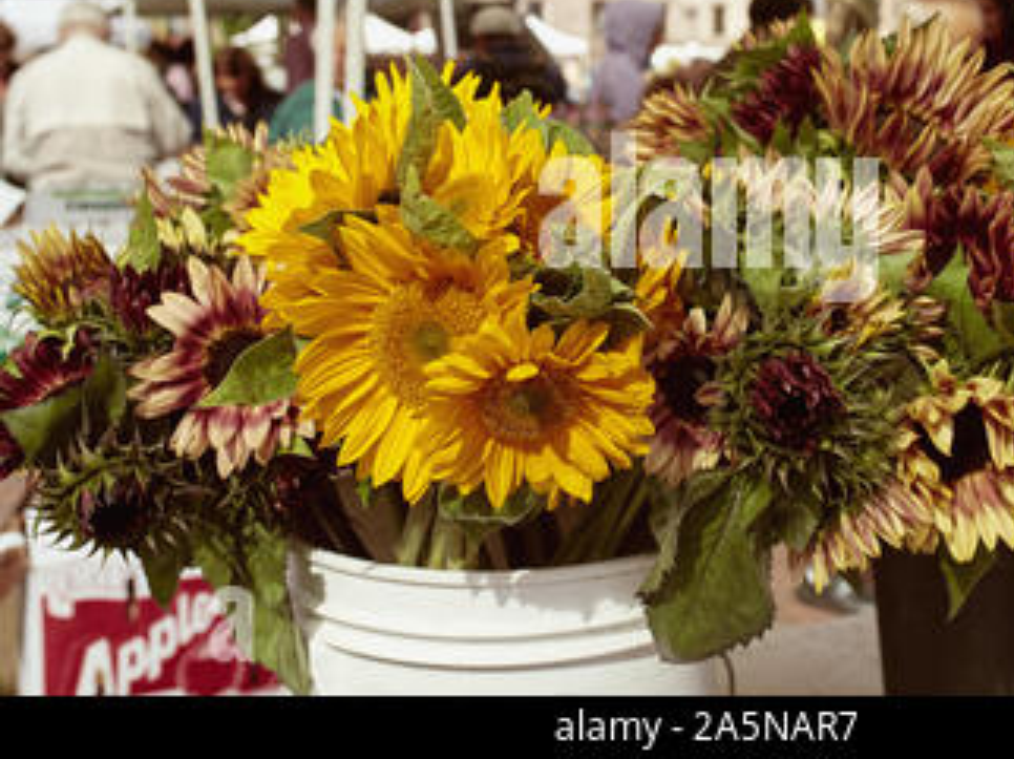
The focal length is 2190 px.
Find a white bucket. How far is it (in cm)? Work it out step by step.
Pixel: (483, 631)
Opposite edges: (297, 615), (719, 662)
Size in the image = sqrt((719 - 297)^2 + (662 - 615)^2) = 425 px
Real size ≈ 28.5 cm
Depth = focal length * real size / size in the image = 2190 * 28.5 / 425 = 146.9 cm
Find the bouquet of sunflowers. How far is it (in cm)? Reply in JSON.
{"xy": [949, 307], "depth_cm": 149.6}
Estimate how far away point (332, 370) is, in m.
1.40
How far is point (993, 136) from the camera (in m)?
1.55
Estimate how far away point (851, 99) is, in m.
1.53
